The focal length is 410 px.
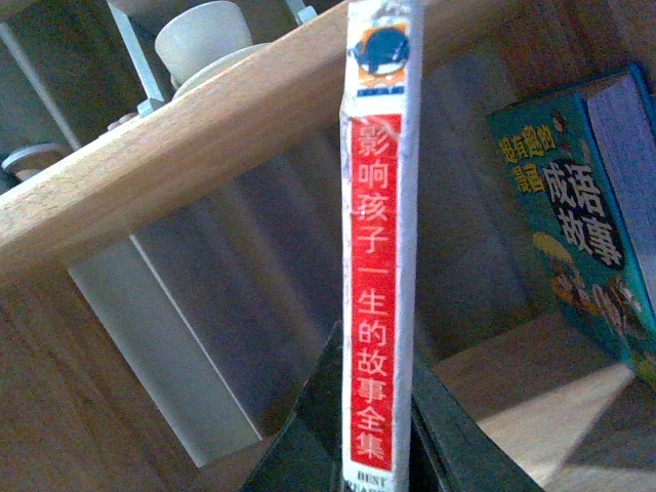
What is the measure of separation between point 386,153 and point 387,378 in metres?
0.033

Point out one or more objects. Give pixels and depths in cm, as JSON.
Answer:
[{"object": "thin paperback", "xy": [378, 205], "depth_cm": 5.9}]

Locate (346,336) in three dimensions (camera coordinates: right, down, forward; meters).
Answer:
(0.003, 0.013, 0.062)

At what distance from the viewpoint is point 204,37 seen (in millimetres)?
222

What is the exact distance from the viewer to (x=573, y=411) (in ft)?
1.161

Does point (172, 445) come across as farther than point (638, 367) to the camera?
Yes

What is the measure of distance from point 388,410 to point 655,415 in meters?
0.368

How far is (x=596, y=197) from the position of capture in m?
0.283

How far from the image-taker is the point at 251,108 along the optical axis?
0.559ft

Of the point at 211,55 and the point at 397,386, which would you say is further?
the point at 211,55

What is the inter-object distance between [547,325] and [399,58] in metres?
0.511

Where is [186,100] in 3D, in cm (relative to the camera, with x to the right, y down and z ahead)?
(-5.7, -6.1, 16.5)

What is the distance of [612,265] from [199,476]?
55.3 cm

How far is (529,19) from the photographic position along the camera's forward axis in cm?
34.8

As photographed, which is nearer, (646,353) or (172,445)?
(646,353)

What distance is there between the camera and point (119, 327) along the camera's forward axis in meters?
0.603

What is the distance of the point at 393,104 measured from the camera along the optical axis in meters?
0.057

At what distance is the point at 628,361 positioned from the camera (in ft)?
1.165
